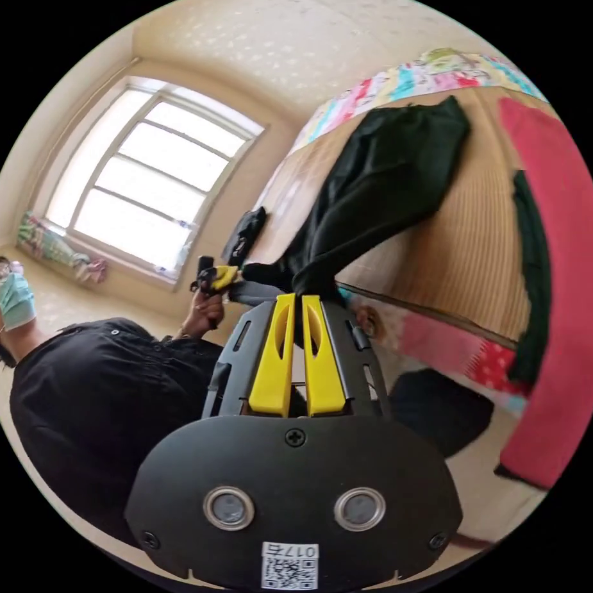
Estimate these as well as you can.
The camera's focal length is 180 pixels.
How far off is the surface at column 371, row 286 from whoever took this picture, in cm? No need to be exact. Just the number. 30
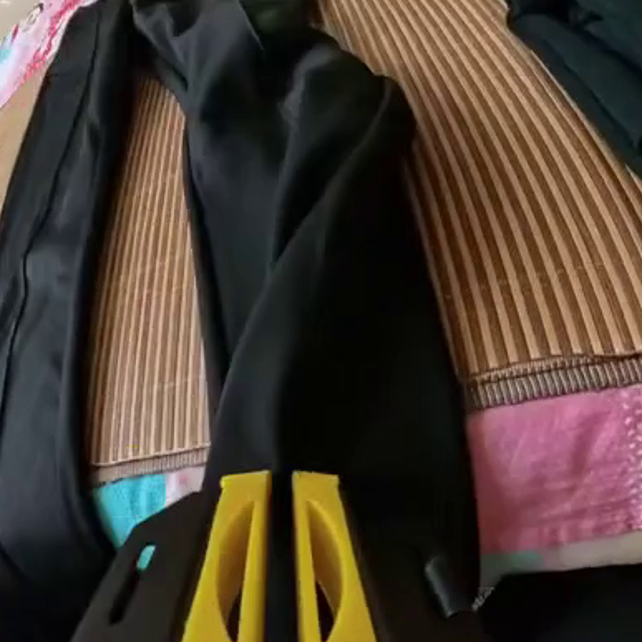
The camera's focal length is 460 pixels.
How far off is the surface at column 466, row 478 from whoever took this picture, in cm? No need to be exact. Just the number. 17
